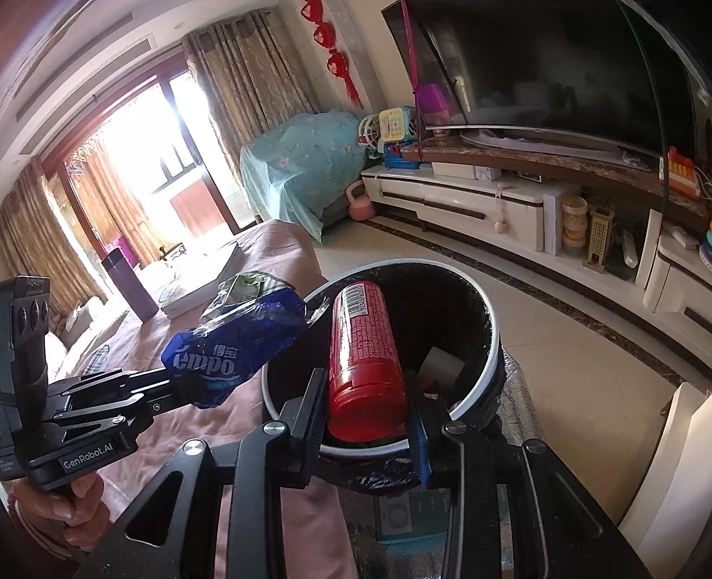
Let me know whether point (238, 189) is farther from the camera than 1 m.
Yes.
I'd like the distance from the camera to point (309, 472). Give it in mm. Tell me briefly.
The range from the camera to point (309, 472) is 69 mm.
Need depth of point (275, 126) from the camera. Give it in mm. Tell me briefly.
In camera coordinates, point (275, 126) has a depth of 2020 mm.
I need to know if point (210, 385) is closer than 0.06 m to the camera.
No.
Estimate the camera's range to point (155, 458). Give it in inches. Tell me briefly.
Measured from the camera, point (155, 458) is 8.1 in away.
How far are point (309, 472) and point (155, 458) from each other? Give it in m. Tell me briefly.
Going straight from point (309, 472) to point (155, 458) covers 0.285 m.
